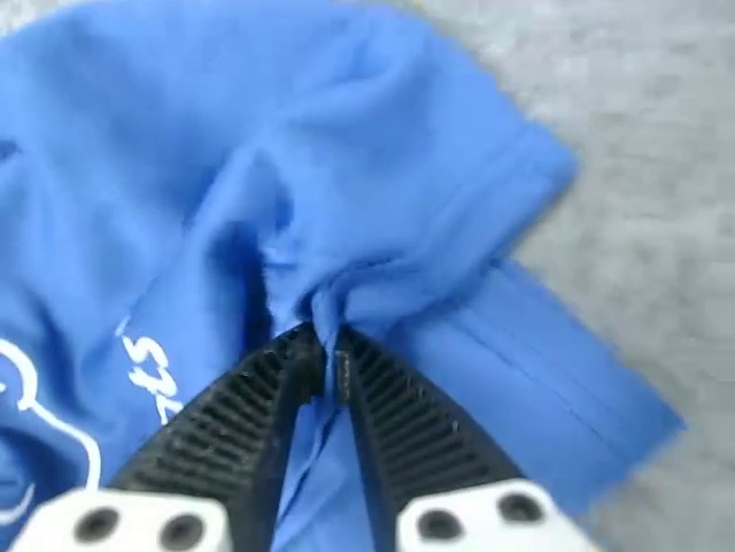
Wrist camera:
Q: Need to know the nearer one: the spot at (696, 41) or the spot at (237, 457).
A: spot at (237, 457)
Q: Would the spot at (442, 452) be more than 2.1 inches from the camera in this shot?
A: Yep
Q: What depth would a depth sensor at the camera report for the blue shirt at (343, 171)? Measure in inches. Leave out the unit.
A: 5.2
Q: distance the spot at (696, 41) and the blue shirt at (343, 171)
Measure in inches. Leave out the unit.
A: 3.6
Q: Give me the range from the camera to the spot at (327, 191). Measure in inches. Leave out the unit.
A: 5.2
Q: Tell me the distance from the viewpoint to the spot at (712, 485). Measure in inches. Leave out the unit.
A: 6.1
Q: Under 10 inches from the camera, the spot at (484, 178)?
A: Yep
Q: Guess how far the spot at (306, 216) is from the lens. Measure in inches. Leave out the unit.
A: 5.3
